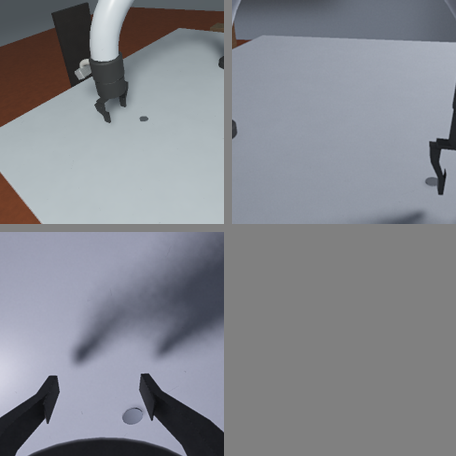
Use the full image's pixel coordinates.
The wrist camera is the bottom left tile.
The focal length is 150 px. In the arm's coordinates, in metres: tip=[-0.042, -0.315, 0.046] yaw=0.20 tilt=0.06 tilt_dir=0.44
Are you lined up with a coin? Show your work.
Coin: at (132, 416)
Going straight down, the gripper lands at: (97, 368)
Error right in the image ≈ 0.037 m
Error up in the image ≈ -0.060 m
Image right, in the arm's axes = (cos(yaw), sin(yaw)) = (cos(0.20), sin(0.20)) = (0.980, 0.199)
Image up, in the arm's axes = (-sin(yaw), cos(yaw)) = (-0.199, 0.980)
Move = error right × image right + error up × image up = 0.037 × (0.980, 0.199) + (-0.060) × (-0.199, 0.980) = (0.048, -0.051) m
New position = tip + move = (-0.042, -0.315) + (0.048, -0.051) = (0.006, -0.366) m
Length of the move = √(0.048² + (-0.051)²) = 0.070 m
Lined up (within 0.02 m)? 0.070 ≥ 0.02, so no
